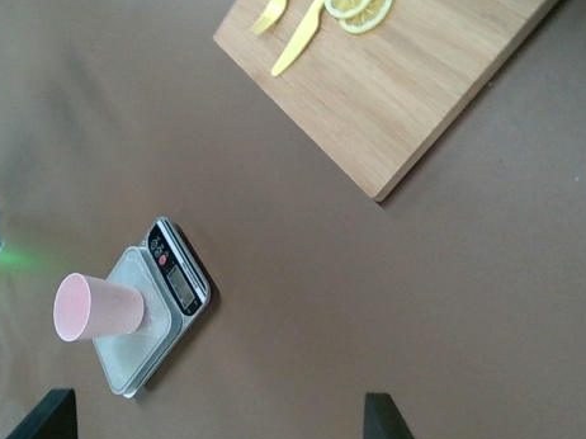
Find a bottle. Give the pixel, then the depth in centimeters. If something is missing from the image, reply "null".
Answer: null
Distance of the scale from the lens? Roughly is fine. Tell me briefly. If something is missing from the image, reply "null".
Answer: From the lens, the scale is about 57 cm away.
